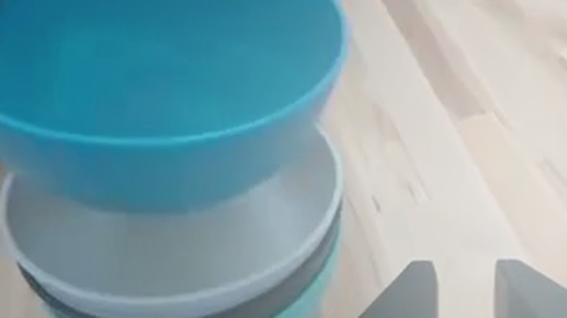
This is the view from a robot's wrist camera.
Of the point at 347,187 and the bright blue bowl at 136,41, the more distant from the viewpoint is the point at 347,187.
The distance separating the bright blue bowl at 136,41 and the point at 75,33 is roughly 0.026m.
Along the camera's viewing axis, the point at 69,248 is 0.304m out.
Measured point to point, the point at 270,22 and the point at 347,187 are 0.182m apart.
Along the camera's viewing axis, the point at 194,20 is 0.302m out.
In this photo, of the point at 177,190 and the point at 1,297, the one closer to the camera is the point at 177,190.
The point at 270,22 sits 0.284m from the camera.
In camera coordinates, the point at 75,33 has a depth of 0.296m.
